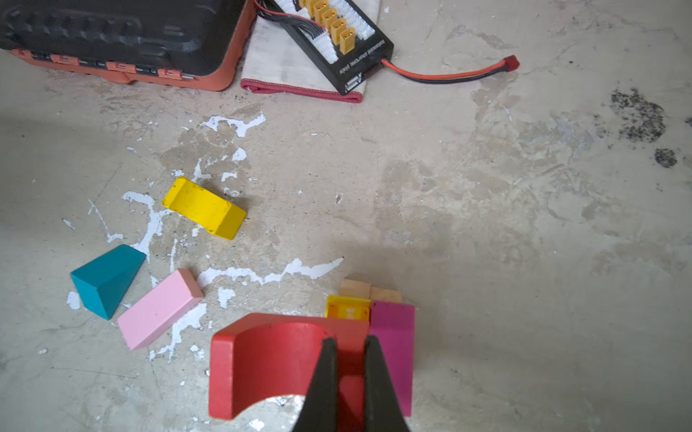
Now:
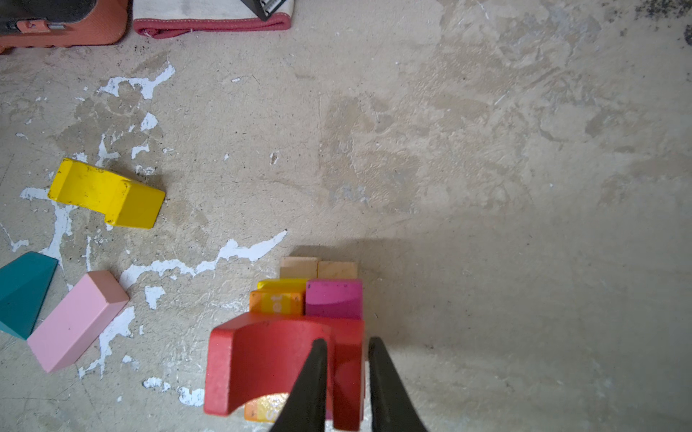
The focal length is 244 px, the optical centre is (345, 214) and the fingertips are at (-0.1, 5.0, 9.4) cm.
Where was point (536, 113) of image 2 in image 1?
[544, 195]
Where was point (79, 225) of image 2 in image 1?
[169, 229]
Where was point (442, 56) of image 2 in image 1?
[476, 142]
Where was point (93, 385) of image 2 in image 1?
[161, 367]
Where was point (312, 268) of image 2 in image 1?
[366, 291]
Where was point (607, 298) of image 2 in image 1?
[597, 348]
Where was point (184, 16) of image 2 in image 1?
[282, 81]
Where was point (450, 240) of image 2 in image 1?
[475, 284]
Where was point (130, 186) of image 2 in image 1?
[231, 205]
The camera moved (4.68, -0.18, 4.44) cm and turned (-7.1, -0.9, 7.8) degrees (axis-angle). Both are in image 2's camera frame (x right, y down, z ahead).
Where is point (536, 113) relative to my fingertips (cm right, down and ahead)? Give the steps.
Same point in image 1: (544, 195)
Lens distortion: small, but non-square pixels can throw off triangulation
Depth by eye ~ 16.7 cm
Right of the camera ~ 13.1 cm
Down from the camera ~ -6.5 cm
Offset = (right, down, depth) - fingertips = (13.1, -6.5, 16.7) - (-0.1, 5.0, 9.4) = (13.2, -11.5, 7.3) cm
Is that point where the fingertips would close? no
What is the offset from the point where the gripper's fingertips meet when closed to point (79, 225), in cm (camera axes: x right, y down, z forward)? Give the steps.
Same point in image 1: (169, 229)
Lens distortion: small
With the camera's turn undone = (169, 229) rotated by (7.1, 0.9, -7.8) degrees = (177, 222)
Disparity in x = 177 - 79 = 98 px
Pixels from centre = 177 - 345 = -168 px
Depth = (focal length * move right - pixels from centre * move ahead) / disparity = (244 * 4.68 - (-168) * 4.44) / 98 = (1141.92 - (-745.92)) / 98 = 1887.84 / 98 = 19.3 cm
Right of the camera = (x - centre x) * depth / focal length = (79 - 345) * 19.3 / 244 = -21.0 cm
Down from the camera = (y - centre y) * depth / focal length = (225 - 214) * 19.3 / 244 = 0.9 cm
Offset = (right, down, depth) - fingertips = (-21.0, 0.9, 19.3) - (-0.1, 5.0, 9.4) = (-20.9, -4.1, 9.9) cm
Is that point where the fingertips would close? no
